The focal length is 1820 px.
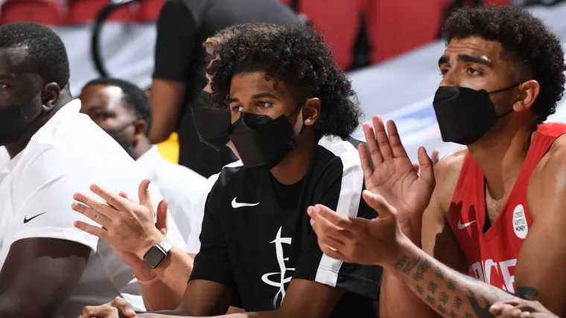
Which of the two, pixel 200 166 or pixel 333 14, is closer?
pixel 200 166

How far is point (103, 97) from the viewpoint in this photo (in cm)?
789

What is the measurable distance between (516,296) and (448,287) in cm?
16

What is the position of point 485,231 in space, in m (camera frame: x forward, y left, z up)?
(4.56, -0.51, -0.18)

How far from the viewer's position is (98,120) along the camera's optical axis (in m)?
7.81

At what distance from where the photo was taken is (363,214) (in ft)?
15.0

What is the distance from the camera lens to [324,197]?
15.0 ft

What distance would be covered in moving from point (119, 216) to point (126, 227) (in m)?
0.05

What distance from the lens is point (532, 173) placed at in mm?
4312

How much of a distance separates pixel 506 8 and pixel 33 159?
58.3 inches

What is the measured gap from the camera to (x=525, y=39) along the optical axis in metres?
4.55

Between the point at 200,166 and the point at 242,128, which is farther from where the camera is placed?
the point at 200,166

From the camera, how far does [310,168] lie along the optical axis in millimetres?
4719

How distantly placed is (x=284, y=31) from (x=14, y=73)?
111 centimetres

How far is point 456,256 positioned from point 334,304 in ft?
1.62

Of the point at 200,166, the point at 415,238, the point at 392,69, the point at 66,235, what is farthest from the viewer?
the point at 392,69

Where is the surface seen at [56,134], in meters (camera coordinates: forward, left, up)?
(5.45, 0.68, 0.07)

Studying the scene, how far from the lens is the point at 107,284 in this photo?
18.0 ft

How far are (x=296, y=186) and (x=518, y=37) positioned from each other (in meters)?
0.70

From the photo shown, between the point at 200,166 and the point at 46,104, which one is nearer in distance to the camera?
the point at 46,104

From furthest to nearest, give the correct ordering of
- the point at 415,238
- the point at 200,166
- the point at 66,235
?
the point at 200,166 > the point at 66,235 > the point at 415,238

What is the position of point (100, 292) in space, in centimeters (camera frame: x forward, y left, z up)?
(547, 55, -40)

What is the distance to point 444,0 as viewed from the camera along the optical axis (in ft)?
37.9
